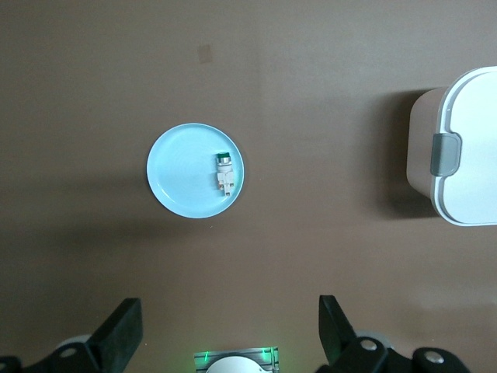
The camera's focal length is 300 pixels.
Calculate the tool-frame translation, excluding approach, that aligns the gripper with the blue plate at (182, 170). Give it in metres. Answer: left 0.125 metres; up 0.062 metres
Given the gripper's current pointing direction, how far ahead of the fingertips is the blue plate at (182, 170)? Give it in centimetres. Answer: 42.7 centimetres
